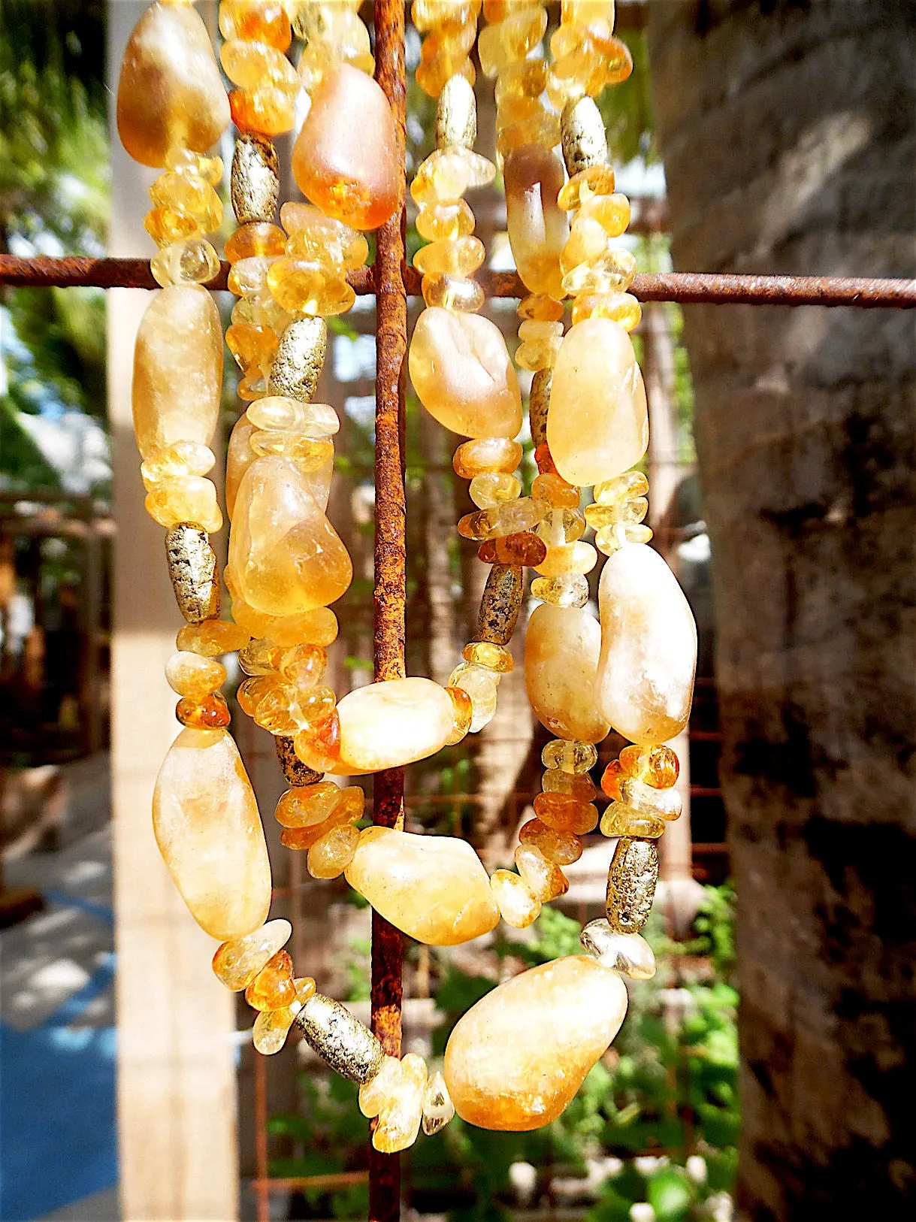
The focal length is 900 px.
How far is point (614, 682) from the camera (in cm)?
13.6
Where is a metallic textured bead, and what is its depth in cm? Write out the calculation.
Position in the image: (193, 572)
Endpoints: (182, 522), (203, 620)
Size in the image = sqrt((203 - 182)^2 + (620 - 522)^2) = 100 px
True size ≈ 1.5 cm
Distance = focal length * true size / size in the image = 900 * 1.5 / 100 = 13.5 cm
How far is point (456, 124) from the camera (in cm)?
14.2
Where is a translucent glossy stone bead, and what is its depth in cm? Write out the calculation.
Position in the image: (211, 833)
Endpoints: (189, 730), (236, 937)
Size in the image = sqrt((236 - 189)^2 + (937 - 730)^2) = 212 px
True size ≈ 3.2 cm
Distance = focal length * true size / size in the image = 900 * 3.2 / 212 = 13.6 cm
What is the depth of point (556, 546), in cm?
15.3
